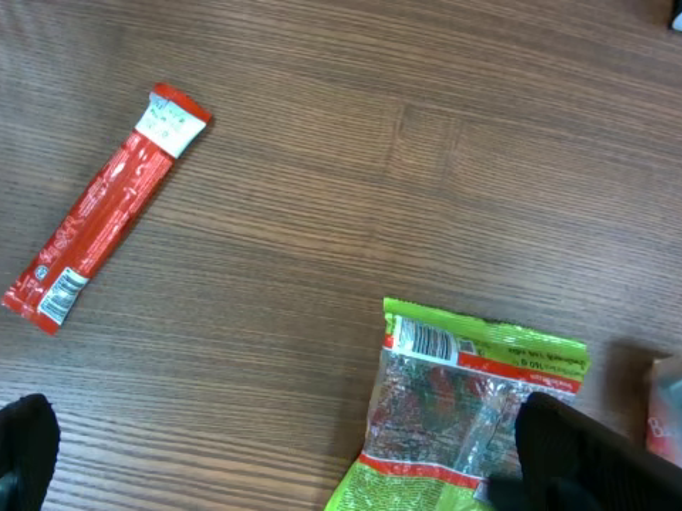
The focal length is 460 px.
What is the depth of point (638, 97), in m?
0.286
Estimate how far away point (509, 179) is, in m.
0.282
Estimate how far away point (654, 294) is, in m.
0.301
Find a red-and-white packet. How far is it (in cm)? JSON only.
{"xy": [40, 297], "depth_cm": 25.4}
